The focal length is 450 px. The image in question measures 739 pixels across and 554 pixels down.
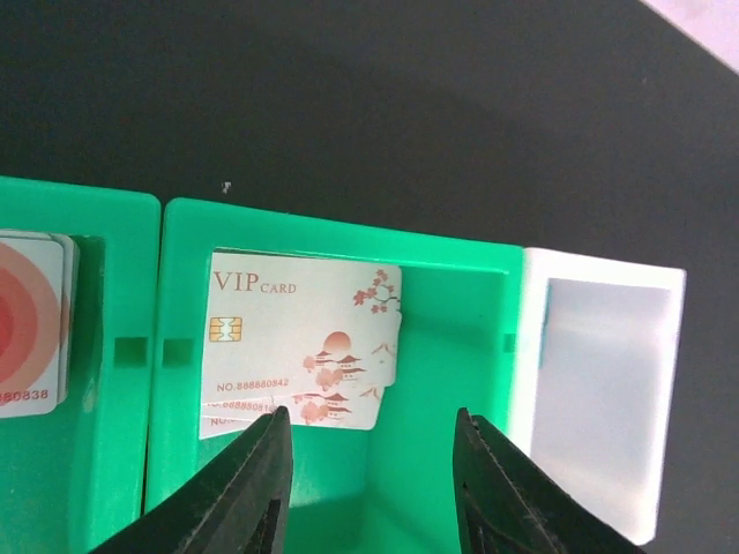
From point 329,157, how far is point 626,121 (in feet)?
0.796

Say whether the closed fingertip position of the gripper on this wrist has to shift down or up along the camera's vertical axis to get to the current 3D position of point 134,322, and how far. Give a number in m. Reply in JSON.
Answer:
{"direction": "up", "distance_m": 0.024}

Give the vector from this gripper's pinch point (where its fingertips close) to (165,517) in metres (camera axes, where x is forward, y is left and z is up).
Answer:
(-0.041, 0.026, 0.004)

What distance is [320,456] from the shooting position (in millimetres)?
209

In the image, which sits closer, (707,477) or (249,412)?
(249,412)

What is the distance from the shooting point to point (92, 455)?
0.317 ft

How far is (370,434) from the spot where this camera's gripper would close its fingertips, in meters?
0.130

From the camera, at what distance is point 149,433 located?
101mm

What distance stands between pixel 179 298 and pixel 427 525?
14.2 cm

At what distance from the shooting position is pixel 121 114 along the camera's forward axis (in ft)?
0.527

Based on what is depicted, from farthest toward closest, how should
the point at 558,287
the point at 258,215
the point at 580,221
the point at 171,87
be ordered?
the point at 580,221, the point at 558,287, the point at 171,87, the point at 258,215

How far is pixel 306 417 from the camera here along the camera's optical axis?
18.2cm

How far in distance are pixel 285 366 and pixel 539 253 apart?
0.104 meters

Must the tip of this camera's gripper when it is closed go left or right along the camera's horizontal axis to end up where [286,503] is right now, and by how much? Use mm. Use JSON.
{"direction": "left", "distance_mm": 18}

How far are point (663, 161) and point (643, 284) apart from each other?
20.5 centimetres

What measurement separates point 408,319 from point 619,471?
0.148 m

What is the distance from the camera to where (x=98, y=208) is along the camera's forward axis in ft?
0.297

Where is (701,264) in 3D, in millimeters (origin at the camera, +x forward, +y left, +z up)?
(404, -298, 14)

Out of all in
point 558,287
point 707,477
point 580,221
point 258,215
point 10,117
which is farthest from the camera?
point 707,477

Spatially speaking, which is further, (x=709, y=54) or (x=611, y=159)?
(x=709, y=54)

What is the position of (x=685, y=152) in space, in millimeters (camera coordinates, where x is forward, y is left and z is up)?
(372, -261, 106)

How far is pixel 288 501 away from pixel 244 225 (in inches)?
2.42

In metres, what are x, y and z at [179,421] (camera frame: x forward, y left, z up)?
(0.103, 0.044, -0.032)

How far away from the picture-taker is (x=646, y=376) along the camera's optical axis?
22.9 cm

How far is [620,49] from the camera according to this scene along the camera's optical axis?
0.313 meters

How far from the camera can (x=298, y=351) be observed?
176mm

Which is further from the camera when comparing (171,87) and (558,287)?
(558,287)
